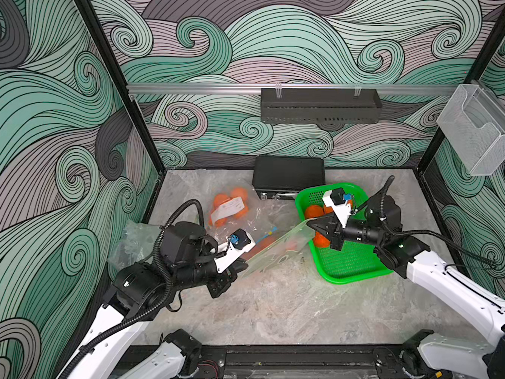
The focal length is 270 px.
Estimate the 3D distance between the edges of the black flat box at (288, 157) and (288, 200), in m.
0.21
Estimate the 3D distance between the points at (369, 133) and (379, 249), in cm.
67.3
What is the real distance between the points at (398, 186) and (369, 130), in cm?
27.0
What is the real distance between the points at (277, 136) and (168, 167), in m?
0.53
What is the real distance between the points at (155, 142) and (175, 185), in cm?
19.9
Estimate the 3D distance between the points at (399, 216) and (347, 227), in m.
0.12
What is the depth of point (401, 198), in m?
1.14
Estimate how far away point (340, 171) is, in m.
1.24
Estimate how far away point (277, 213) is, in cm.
108.1
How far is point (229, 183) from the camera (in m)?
1.18
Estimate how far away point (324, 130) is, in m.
1.13
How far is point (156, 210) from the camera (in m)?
1.09
